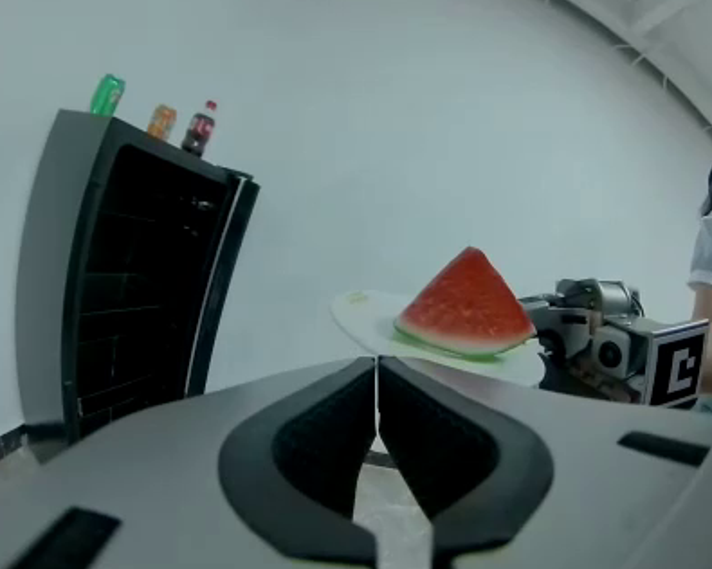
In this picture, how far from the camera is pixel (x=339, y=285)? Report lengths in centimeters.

113.1 cm

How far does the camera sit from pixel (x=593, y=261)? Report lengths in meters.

1.141 m

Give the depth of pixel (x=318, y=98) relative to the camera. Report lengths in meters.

0.981 m

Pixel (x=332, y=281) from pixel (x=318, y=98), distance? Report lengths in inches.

31.4 in

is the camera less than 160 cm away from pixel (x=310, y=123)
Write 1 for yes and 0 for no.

1

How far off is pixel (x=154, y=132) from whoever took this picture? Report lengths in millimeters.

597 mm

